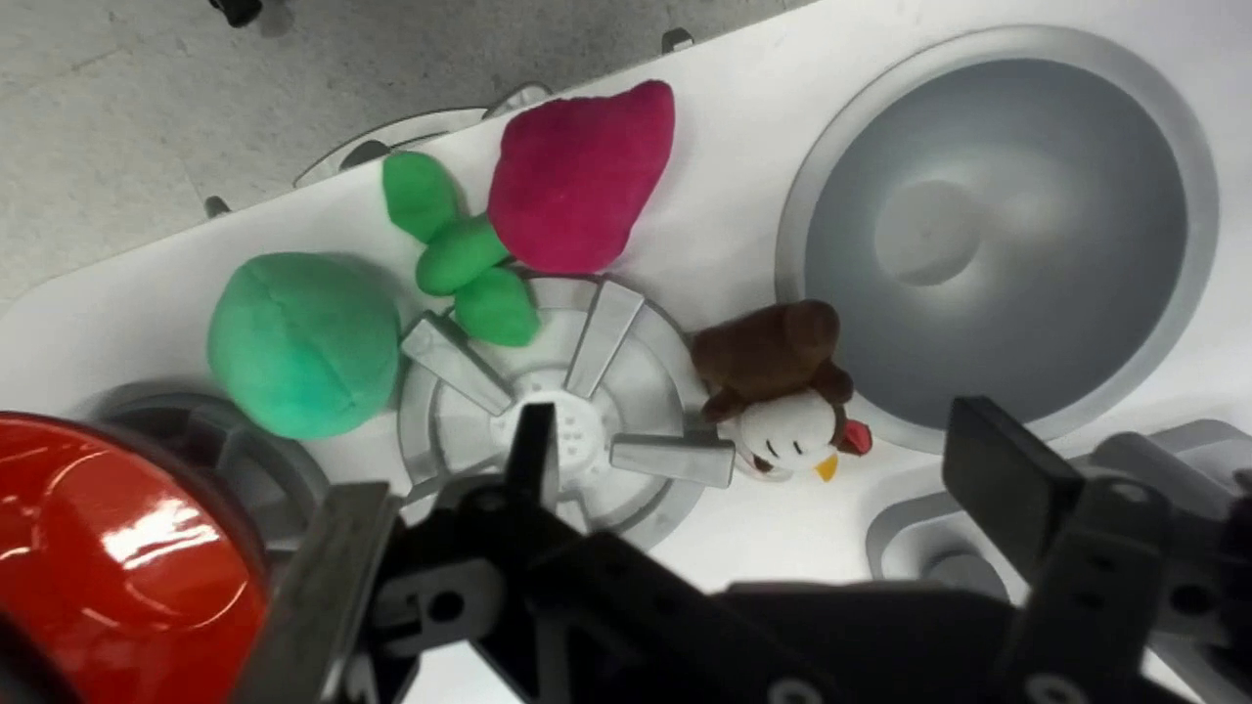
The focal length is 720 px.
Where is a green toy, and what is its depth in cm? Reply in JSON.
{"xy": [466, 255], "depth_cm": 26.9}
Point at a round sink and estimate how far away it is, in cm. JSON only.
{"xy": [791, 234], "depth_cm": 28.0}
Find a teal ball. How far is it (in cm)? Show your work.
Position in the image: (304, 342)
Opposite edges: (294, 438), (313, 253)
Apparent size = √((313 - 294)² + (438 - 253)²) = 186 px
Real size ≈ 6.6 cm
Distance from the camera = focal length × real size / apparent size = 720 × 6.6 / 186 = 25.5 cm
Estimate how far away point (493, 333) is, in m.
0.28
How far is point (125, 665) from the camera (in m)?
0.31
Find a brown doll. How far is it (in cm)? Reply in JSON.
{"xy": [765, 350], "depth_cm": 25.8}
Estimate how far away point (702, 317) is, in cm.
29.3
